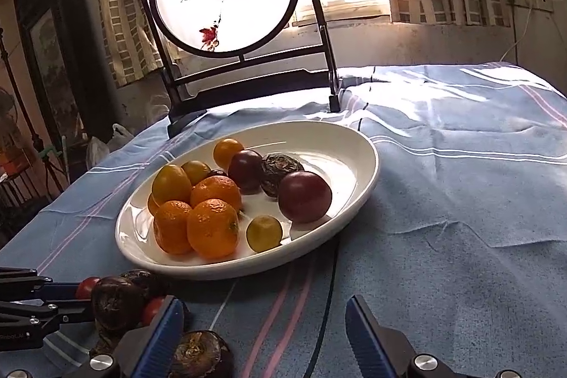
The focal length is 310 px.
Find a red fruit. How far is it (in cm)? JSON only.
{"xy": [82, 291], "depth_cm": 22.0}
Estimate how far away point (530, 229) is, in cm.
17.1
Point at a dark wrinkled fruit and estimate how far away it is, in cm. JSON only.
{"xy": [278, 166], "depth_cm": 28.5}
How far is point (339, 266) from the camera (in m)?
0.203
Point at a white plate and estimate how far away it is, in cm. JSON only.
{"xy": [340, 154], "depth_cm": 30.7}
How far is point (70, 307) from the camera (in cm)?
19.5
